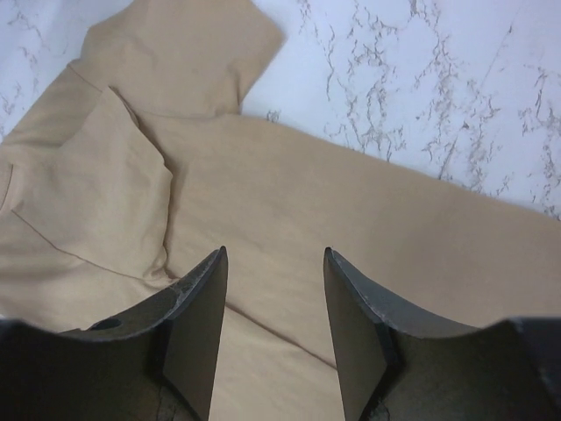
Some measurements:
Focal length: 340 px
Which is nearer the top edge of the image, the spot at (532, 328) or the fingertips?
The fingertips.
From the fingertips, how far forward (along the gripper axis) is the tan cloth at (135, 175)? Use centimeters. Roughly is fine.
18 cm.
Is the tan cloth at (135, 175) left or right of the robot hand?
Left.
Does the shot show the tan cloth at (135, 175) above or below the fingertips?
Above.
